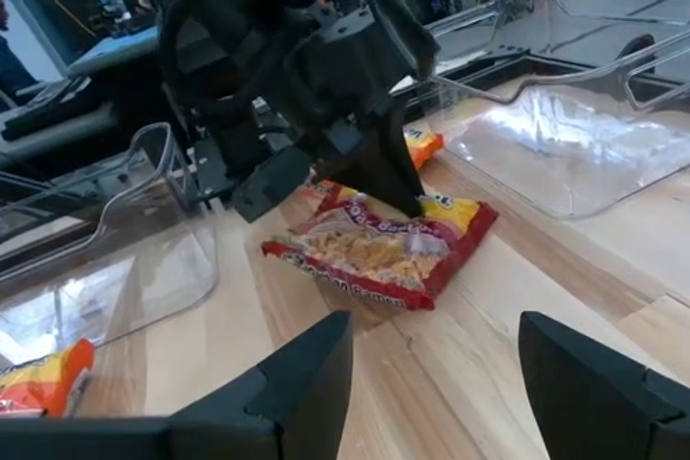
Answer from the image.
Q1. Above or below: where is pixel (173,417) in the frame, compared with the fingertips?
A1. below

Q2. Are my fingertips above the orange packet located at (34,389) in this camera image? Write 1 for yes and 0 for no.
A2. 1

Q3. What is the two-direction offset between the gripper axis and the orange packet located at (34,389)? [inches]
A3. left by 10 in / down by 5 in

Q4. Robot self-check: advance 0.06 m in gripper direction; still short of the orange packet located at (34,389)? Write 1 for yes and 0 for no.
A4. 1

